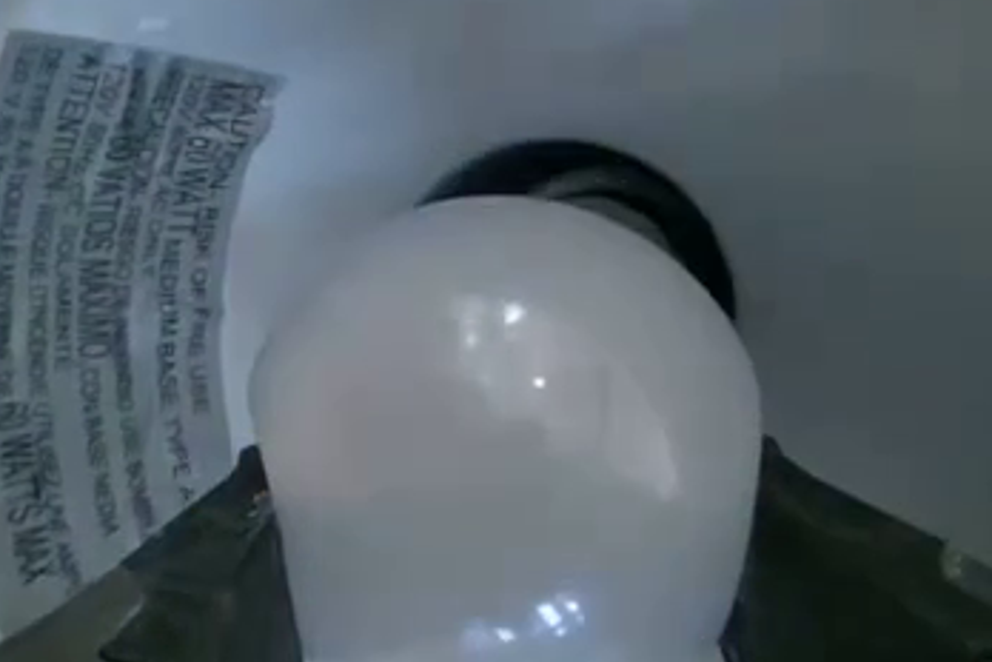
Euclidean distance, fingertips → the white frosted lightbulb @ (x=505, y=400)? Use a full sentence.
Right now, the white frosted lightbulb @ (x=505, y=400) is 27 mm from the gripper tips.

